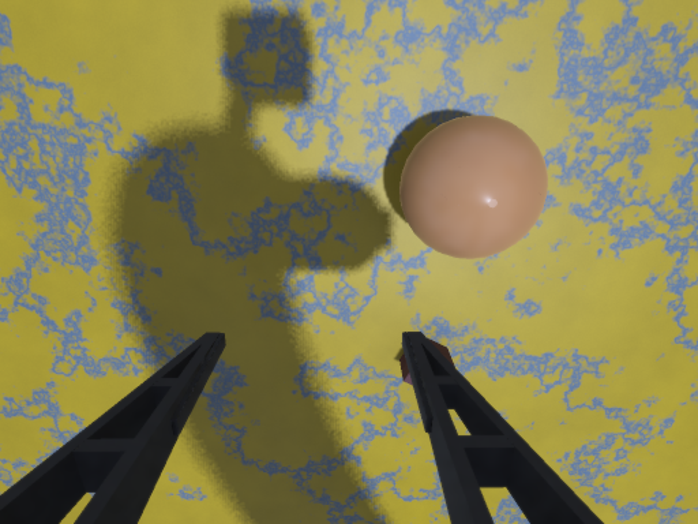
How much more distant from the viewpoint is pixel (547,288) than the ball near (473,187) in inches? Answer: Around 3.3 in deeper.
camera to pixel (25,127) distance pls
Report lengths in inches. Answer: Its depth is about 8.2 in.
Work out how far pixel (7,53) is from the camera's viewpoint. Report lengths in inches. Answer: The camera is 7.7 in from pixel (7,53).
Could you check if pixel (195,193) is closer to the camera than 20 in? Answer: Yes
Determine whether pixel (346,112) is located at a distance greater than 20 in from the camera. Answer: No
